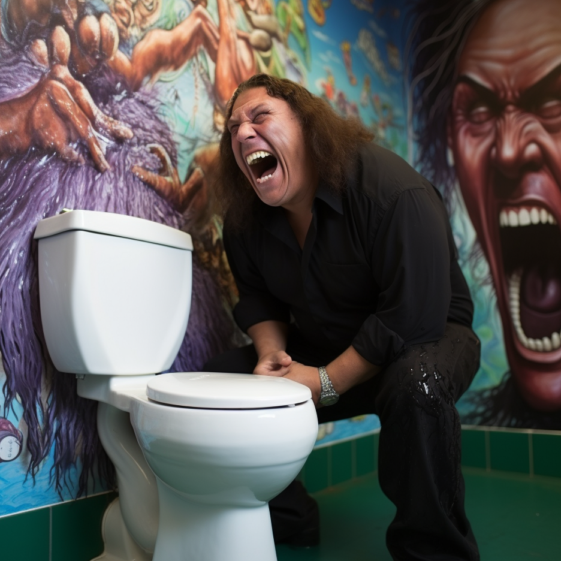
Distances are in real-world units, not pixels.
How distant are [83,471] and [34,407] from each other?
0.69 feet

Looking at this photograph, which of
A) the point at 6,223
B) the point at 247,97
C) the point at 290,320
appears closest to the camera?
the point at 6,223

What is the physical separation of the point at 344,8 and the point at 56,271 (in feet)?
5.52

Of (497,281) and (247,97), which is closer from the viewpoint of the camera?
(247,97)

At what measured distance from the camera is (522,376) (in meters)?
2.08

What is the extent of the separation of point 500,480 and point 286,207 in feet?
4.16

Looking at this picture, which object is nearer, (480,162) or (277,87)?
(277,87)

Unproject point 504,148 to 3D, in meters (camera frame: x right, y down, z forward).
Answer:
(0.84, -0.49, 2.13)

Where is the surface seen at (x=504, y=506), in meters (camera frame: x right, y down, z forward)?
(0.66, 0.67, 1.71)

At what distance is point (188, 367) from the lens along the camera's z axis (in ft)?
5.20

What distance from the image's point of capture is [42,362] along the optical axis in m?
1.28

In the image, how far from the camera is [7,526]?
119 cm

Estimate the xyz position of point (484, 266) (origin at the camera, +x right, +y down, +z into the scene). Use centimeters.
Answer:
(78, -5, 218)

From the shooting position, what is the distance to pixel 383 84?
244 centimetres

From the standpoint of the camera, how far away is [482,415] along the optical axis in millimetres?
2168

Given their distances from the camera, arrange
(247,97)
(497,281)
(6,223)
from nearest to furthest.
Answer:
(6,223)
(247,97)
(497,281)

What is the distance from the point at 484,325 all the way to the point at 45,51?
1.72m

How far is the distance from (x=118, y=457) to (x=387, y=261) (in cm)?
75

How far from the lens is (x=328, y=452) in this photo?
1926mm

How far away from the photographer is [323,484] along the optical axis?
1.90m

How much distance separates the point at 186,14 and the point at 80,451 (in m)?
1.21

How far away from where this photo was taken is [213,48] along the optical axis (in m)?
1.71
